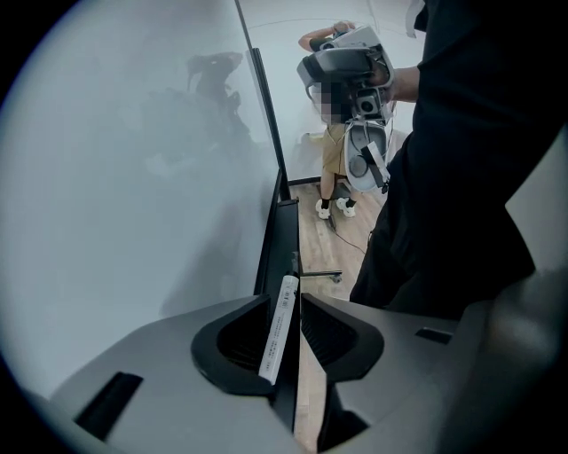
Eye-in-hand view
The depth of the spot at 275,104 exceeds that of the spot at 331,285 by 21.4 cm.
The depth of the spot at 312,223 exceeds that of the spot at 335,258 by 28.6 cm.
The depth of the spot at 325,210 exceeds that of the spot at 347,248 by 23.3 cm.
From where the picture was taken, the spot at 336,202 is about 151.6 cm away.
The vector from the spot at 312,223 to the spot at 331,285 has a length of 66.6 cm.
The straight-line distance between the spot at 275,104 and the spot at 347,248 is 173.1 cm.
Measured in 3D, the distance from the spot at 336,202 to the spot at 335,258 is 72.0 cm.
